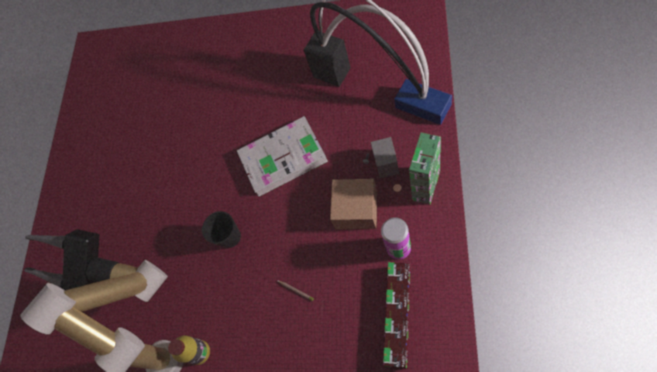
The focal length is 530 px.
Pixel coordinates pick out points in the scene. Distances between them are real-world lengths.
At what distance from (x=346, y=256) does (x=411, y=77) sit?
42.2 centimetres

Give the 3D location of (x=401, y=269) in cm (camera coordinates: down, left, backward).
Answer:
(17.4, -15.3, -111.5)

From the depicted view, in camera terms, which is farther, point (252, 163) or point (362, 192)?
point (252, 163)

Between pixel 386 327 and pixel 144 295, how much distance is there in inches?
19.94

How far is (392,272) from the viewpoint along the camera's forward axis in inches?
43.96

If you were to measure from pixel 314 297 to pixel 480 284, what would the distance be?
90.7 cm

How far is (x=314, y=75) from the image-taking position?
1.372 meters

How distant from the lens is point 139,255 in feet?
4.214

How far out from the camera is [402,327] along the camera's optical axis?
1071 mm

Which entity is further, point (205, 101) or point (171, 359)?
point (205, 101)

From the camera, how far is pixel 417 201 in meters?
1.204

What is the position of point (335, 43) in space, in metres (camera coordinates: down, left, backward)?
(-0.340, -0.018, -1.267)

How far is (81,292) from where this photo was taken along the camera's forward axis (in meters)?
0.983

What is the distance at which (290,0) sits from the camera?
2.522m

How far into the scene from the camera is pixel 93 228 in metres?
1.337

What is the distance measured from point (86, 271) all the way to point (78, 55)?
750mm
